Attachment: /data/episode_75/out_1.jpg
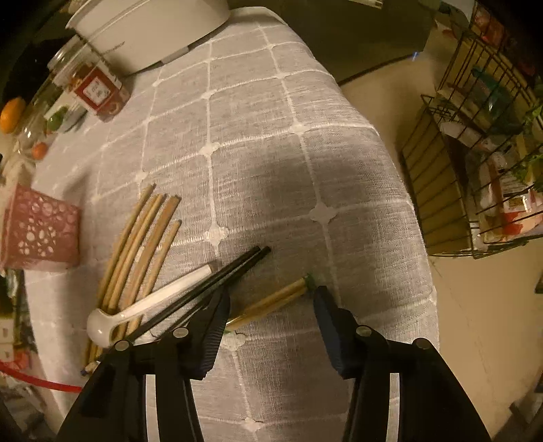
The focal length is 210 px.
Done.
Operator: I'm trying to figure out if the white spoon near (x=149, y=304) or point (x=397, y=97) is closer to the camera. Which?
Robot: white spoon near (x=149, y=304)
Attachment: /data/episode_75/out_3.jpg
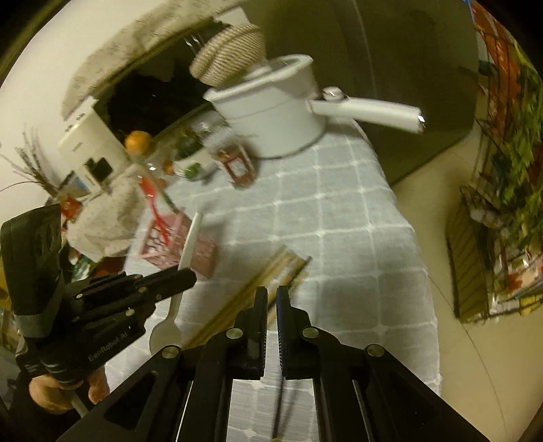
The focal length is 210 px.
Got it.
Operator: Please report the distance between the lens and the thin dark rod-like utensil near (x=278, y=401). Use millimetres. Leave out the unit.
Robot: 188
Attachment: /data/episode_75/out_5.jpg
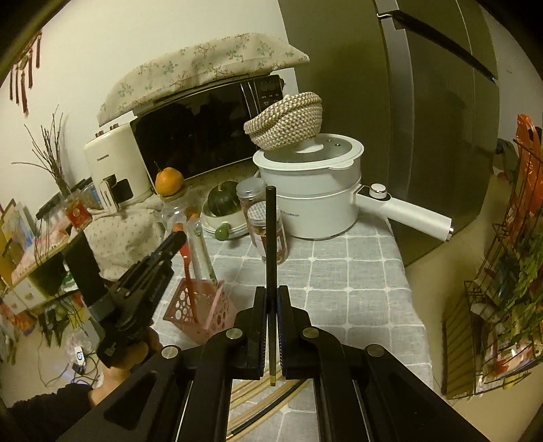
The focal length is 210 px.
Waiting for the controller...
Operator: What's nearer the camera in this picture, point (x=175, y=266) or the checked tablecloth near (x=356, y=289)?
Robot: checked tablecloth near (x=356, y=289)
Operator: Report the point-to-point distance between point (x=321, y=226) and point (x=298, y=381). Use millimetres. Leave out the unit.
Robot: 290
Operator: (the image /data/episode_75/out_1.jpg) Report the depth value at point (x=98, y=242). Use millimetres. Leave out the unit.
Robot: 151
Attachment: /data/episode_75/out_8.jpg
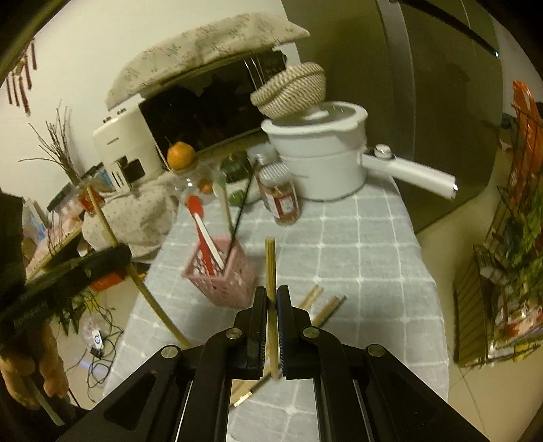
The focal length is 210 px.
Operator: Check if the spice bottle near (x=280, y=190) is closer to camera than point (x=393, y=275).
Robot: No.
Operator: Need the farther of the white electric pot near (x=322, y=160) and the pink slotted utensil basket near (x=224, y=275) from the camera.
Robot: white electric pot
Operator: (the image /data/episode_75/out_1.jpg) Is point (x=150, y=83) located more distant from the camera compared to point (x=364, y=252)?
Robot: Yes.
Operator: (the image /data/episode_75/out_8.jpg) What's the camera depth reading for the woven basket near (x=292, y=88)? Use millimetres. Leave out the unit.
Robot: 320
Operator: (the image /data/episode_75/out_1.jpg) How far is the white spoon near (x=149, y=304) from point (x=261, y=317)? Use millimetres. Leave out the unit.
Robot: 86
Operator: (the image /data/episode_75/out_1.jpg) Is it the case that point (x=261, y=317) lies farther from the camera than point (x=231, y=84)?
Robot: No.
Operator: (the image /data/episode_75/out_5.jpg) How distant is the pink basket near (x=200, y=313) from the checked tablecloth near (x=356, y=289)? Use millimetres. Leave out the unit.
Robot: 264
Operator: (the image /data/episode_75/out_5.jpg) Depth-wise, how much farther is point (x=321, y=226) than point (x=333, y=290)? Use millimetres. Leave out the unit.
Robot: 66
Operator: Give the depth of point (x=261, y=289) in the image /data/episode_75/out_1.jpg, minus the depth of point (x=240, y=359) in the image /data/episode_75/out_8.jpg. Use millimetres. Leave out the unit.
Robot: 57
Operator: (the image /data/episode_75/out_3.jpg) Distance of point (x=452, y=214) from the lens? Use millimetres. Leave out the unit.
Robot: 508
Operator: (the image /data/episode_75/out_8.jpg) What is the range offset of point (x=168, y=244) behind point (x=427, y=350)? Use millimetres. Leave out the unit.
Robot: 302
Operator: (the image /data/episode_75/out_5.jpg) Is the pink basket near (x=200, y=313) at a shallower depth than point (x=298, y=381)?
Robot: No.
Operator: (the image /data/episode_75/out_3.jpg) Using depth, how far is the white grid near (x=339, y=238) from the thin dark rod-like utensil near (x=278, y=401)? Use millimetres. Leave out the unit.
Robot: 225
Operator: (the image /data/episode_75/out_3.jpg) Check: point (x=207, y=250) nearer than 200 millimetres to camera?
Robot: No.
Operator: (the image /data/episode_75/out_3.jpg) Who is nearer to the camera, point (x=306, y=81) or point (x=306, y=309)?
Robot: point (x=306, y=309)
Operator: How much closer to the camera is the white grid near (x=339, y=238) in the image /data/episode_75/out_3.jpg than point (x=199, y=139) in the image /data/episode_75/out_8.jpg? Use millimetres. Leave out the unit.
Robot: 270
